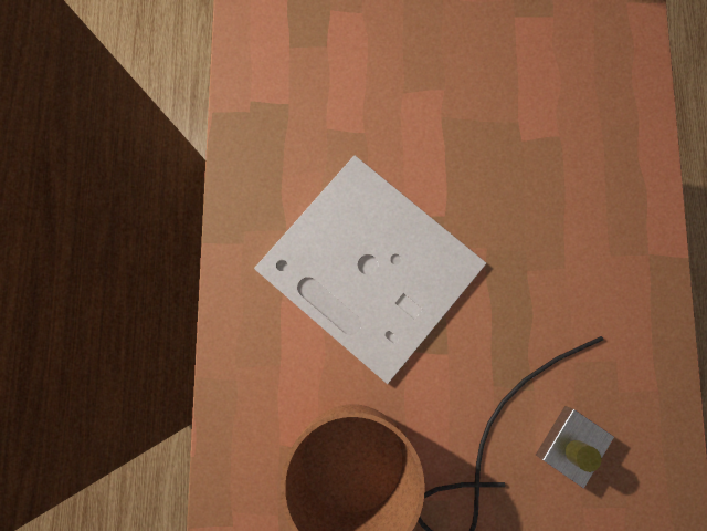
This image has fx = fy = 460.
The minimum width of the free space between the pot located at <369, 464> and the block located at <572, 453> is 14.4 cm.
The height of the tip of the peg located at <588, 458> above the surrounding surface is 2.5 cm.
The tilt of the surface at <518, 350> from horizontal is 0°.
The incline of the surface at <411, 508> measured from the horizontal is 87°.
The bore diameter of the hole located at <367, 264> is 2.4 cm.
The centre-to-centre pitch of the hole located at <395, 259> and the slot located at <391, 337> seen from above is 9.1 cm.
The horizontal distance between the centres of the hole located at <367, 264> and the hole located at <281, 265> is 10.1 cm.
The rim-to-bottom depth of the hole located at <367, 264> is 0.6 cm.
